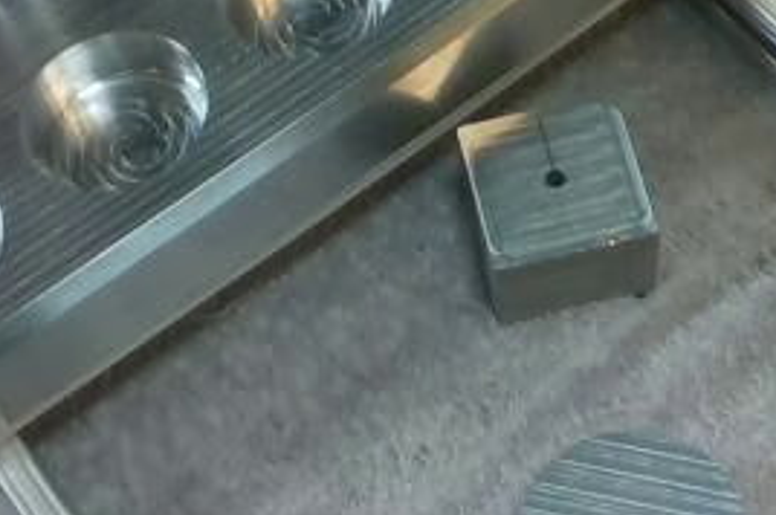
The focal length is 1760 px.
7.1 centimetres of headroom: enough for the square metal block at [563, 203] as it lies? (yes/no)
yes
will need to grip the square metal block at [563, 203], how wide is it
4 centimetres
